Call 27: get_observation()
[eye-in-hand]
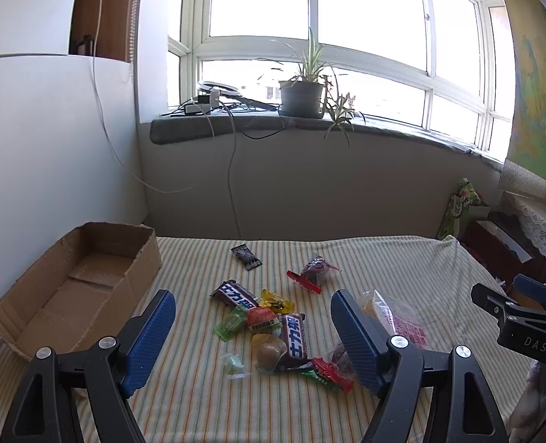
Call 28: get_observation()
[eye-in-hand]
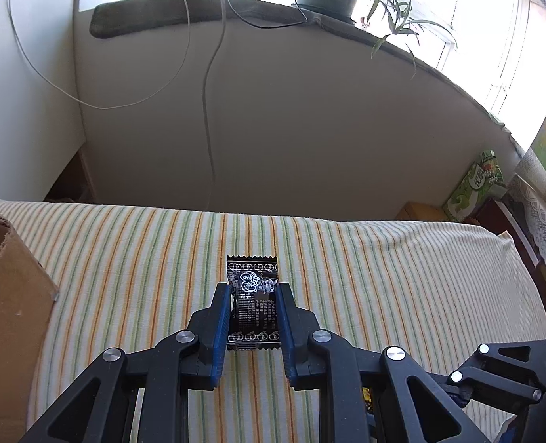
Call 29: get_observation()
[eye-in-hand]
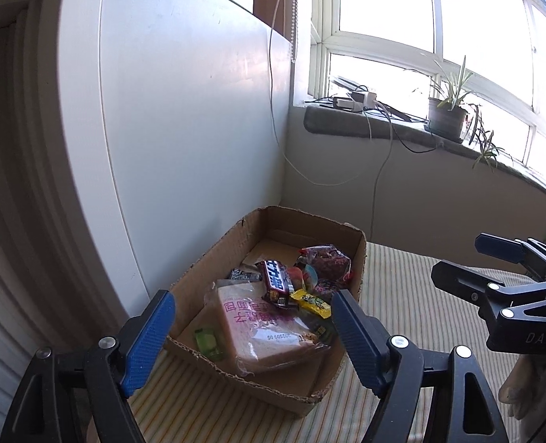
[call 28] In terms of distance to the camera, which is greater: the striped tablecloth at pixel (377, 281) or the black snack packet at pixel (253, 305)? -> the striped tablecloth
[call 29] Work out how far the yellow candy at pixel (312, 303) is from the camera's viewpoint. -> approximately 24 centimetres
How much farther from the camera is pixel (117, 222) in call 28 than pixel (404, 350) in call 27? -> 9 centimetres
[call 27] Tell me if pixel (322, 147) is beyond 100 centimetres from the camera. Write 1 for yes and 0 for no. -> 0
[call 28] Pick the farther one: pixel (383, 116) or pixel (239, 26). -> pixel (383, 116)
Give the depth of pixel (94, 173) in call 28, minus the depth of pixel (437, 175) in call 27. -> -29 centimetres
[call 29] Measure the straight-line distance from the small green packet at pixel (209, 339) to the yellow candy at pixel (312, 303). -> approximately 11 centimetres
